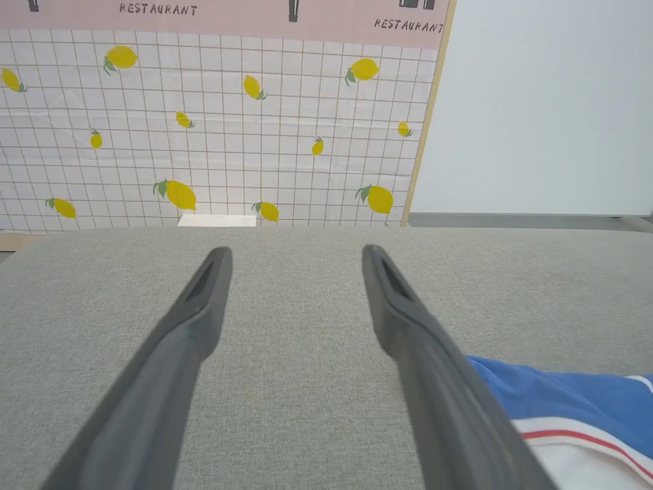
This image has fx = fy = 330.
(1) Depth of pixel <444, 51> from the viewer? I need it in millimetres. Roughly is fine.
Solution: 789 mm
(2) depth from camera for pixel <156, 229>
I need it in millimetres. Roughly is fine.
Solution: 423 mm
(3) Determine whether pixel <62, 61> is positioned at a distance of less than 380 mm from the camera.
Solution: no
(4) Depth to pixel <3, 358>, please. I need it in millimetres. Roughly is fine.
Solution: 230 mm
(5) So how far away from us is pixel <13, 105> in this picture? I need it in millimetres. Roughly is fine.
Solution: 665 mm
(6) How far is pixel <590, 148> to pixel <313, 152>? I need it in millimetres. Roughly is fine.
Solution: 953 mm
